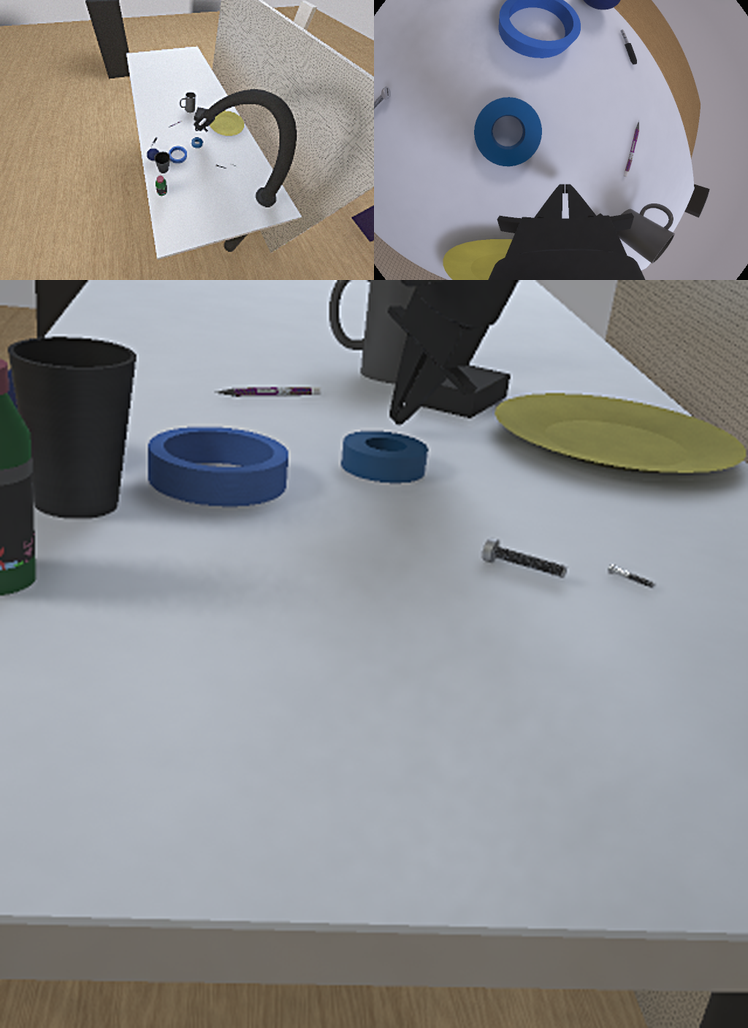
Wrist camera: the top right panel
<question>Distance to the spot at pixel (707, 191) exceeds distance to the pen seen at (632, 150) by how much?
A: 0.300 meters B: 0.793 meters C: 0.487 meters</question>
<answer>B</answer>
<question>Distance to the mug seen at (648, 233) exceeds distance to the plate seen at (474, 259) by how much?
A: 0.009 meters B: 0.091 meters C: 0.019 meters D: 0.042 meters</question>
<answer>D</answer>
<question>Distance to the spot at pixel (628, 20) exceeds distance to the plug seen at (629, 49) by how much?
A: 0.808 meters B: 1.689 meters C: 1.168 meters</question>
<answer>C</answer>
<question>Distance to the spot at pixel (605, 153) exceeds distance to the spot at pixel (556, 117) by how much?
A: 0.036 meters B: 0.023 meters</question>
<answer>A</answer>
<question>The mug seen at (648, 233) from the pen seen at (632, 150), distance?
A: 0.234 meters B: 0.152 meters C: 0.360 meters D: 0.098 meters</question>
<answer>B</answer>
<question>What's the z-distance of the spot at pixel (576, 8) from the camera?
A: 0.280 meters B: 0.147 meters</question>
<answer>B</answer>
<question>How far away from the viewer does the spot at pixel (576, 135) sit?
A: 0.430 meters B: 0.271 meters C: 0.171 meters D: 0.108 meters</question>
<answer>C</answer>
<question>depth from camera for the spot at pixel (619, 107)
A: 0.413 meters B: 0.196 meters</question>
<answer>B</answer>
